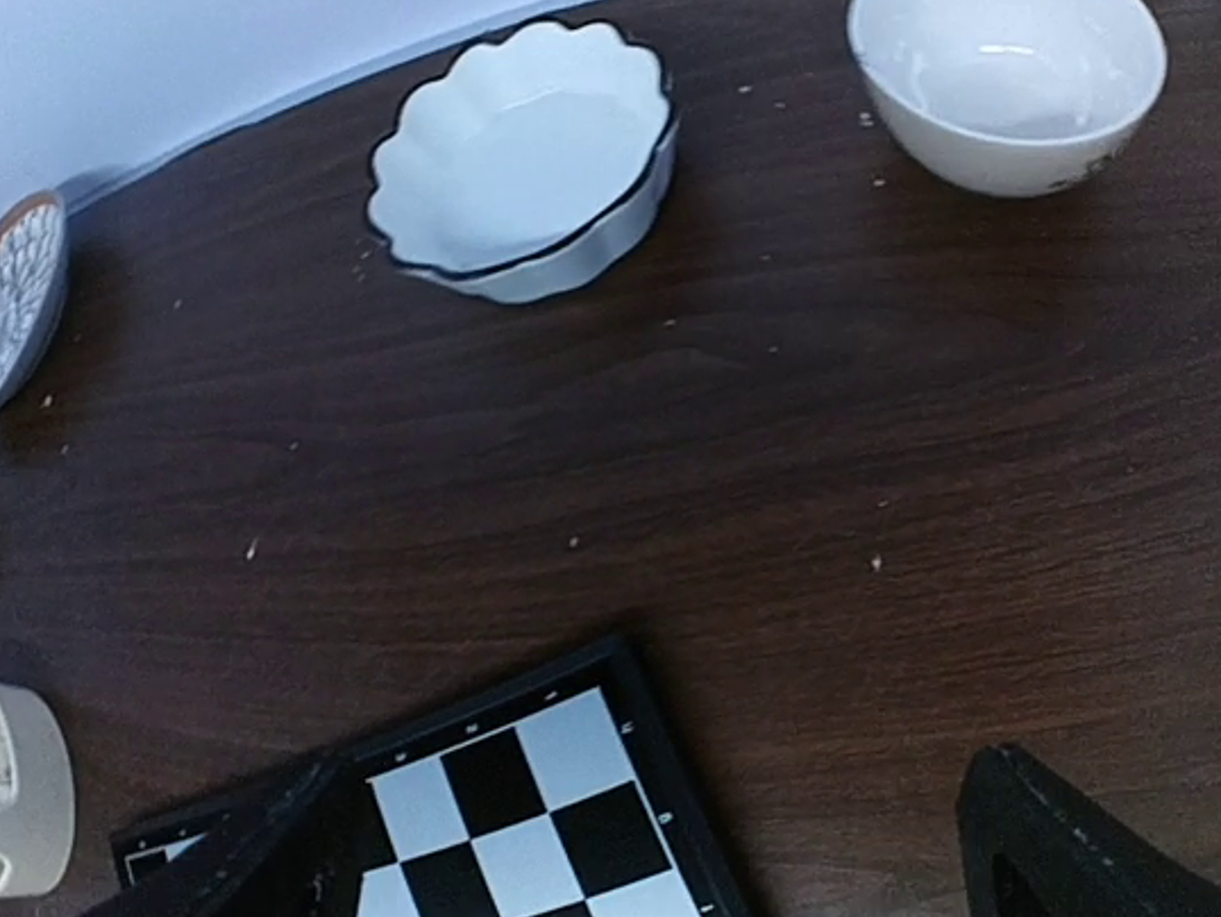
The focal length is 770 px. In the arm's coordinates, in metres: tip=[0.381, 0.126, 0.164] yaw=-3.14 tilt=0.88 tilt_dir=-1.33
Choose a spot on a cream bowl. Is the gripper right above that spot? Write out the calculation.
Cream bowl: at (1011, 57)
Going straight down, the gripper lands at: (798, 756)
Offset right in the image ≈ 0.120 m
Offset up in the image ≈ 0.256 m
Image right, in the arm's axes = (cos(yaw), sin(yaw)) = (cos(-3.14), sin(-3.14)) = (-1.000, -0.002)
Image up, in the arm's axes = (-sin(yaw), cos(yaw)) = (0.002, -1.000)
Move = offset right · image right + offset up · image up = 0.120 · (-1.000, -0.002) + 0.256 · (0.002, -1.000) = (-0.119, -0.256) m
Target = tip + move = (0.381, 0.126) + (-0.119, -0.256) = (0.262, -0.130) m
Distance to move = √((-0.119)² + (-0.256)²) = 0.282 m
Lined up (within 0.02 m)? 0.282 ≥ 0.02, so no
